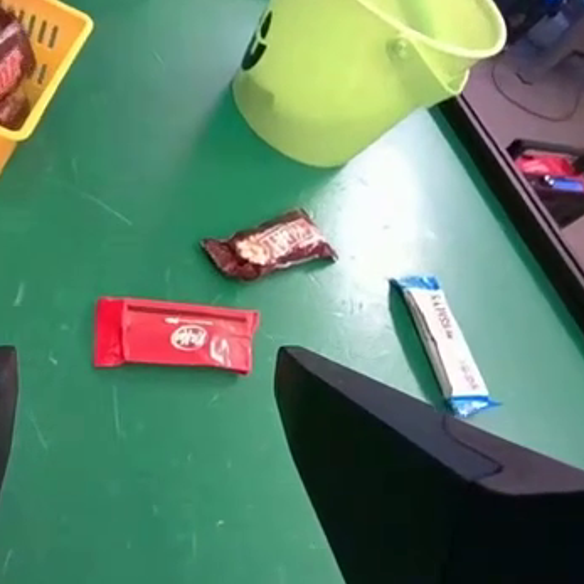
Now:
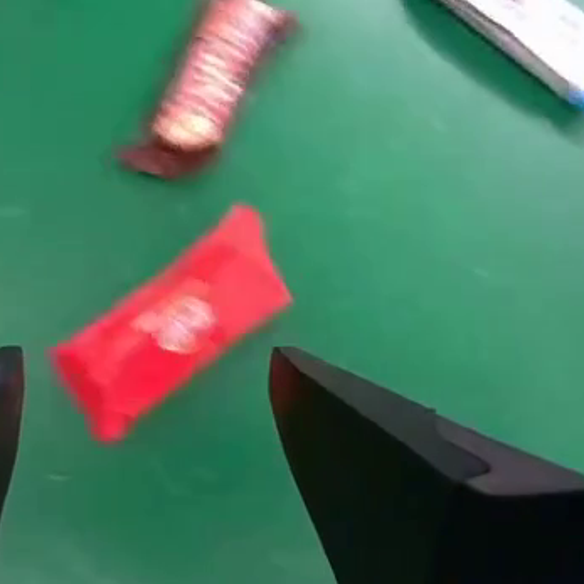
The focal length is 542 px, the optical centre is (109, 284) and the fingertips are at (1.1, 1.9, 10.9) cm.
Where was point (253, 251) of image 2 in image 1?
[248, 334]
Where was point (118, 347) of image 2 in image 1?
[147, 319]
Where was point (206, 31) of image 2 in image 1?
[290, 223]
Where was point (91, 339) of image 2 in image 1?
[133, 305]
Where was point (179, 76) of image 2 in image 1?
[264, 231]
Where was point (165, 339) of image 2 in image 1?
[175, 336]
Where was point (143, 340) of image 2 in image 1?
[162, 327]
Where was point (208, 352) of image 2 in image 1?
[193, 360]
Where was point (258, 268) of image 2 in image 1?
[246, 343]
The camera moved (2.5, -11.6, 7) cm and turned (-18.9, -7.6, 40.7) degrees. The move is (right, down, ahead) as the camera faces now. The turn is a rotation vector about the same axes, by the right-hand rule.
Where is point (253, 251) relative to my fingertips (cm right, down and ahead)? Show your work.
Match in image 1: (248, 334)
Lens distortion: small
Corrected for the turn = (248, 334) rotated by (18.9, 7.6, -40.7) degrees = (266, 24)
Parallax in y = 24 - 251 = -227 px
Pixels from centre = 24 - 284 = -260 px
Depth = (focal length * move down - pixels from centre * move ahead) / parallax = (542 * (-11.6) - (-260) * 7) / (-227) = (-6287.2 - (-1820)) / (-227) = -4467.2 / (-227) = 19.7 cm
Right of the camera = (x - centre x) * depth / focal length = (253 - 109) * 19.7 / 542 = 5.2 cm
Down from the camera = (y - centre y) * depth / focal length = (251 - 284) * 19.7 / 542 = -1.2 cm
Offset = (right, down, depth) - fingertips = (5.2, -1.2, 19.7) - (1.1, 1.9, 10.9) = (4.1, -3.1, 8.8) cm
Would closing now pinch that exact spot? no
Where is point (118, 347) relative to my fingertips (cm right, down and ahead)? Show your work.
Match in image 1: (147, 319)
Lens distortion: small
Corrected for the turn = (147, 319) rotated by (18.9, 7.6, -40.7) degrees = (169, 89)
Parallax in y = 89 - 347 = -258 px
Pixels from centre = 89 - 284 = -195 px
Depth = (focal length * move down - pixels from centre * move ahead) / parallax = (542 * (-11.6) - (-195) * 7) / (-258) = (-6287.2 - (-1365)) / (-258) = -4922.2 / (-258) = 19.1 cm
Right of the camera = (x - centre x) * depth / focal length = (118 - 109) * 19.1 / 542 = 0.3 cm
Down from the camera = (y - centre y) * depth / focal length = (347 - 284) * 19.1 / 542 = 2.2 cm
Offset = (right, down, depth) - fingertips = (0.3, 2.2, 19.1) - (1.1, 1.9, 10.9) = (-0.8, 0.3, 8.2) cm
Would closing now pinch that exact spot? no
